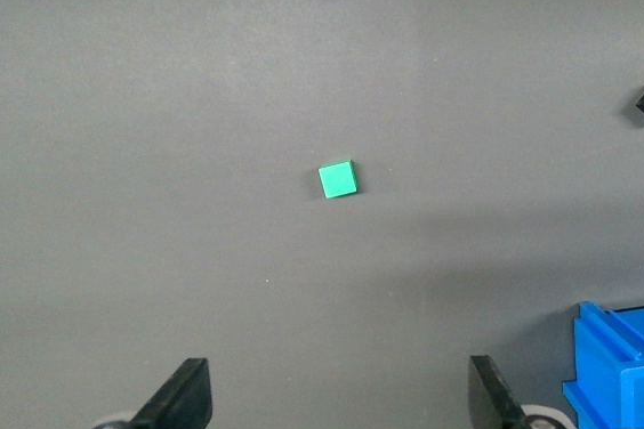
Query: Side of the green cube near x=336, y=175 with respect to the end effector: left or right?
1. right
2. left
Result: 2
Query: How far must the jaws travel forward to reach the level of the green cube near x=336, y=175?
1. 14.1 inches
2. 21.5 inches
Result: 1
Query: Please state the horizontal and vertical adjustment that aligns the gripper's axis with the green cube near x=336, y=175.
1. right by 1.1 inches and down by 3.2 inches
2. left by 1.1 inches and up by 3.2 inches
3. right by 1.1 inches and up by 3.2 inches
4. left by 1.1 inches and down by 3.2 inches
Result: 2
